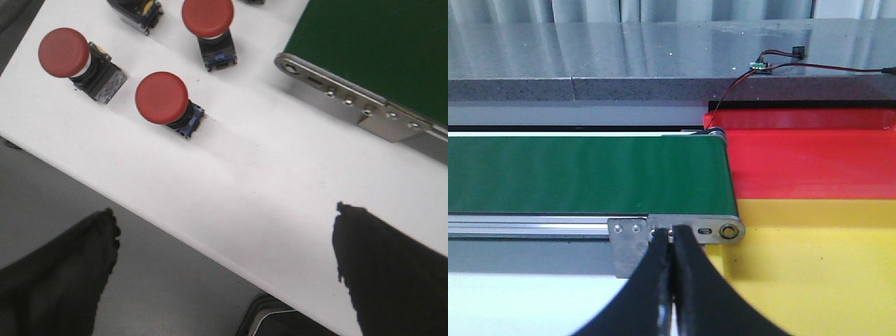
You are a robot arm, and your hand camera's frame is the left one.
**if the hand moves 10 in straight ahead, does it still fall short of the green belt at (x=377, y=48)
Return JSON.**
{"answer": false}

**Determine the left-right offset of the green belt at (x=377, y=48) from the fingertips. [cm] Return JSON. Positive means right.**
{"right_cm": 10.8}

